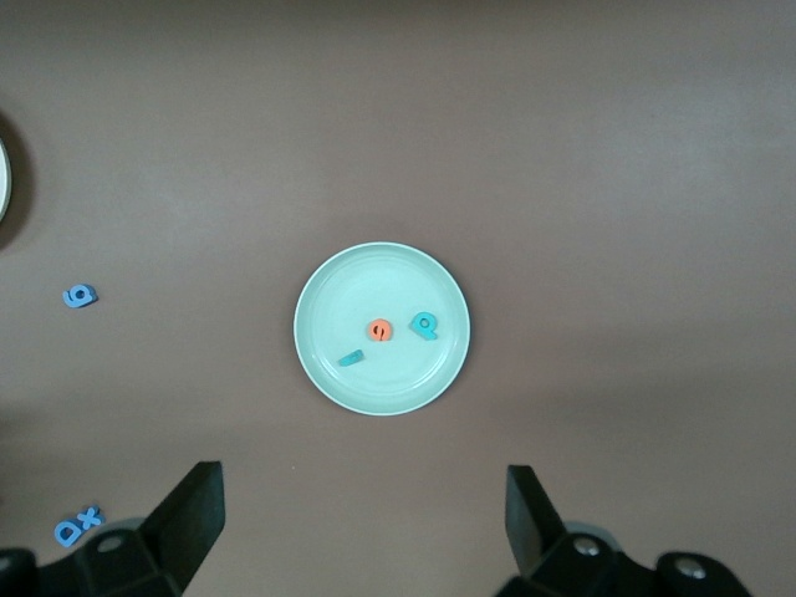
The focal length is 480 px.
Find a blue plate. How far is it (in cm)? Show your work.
Position in the image: (374, 280)
Edges: (294, 328), (469, 328)
Span in pixels = 469 − 294 = 175 px
Real span ≈ 19.9 cm
Depth = focal length × real span / span in pixels = 480 × 19.9 / 175 = 54.6 cm
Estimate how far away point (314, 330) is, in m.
0.56
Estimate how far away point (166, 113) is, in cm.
54.7
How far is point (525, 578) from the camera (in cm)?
8.9
